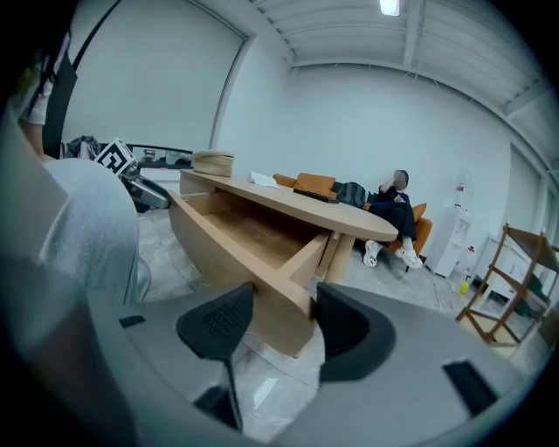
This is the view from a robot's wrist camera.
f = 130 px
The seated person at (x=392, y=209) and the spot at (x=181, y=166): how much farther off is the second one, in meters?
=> 0.36 metres
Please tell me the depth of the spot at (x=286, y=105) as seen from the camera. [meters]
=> 1.88 metres
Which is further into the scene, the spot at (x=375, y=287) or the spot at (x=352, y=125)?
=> the spot at (x=352, y=125)
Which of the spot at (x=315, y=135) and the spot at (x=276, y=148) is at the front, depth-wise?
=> the spot at (x=315, y=135)
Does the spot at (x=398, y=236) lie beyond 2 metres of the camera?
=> nope
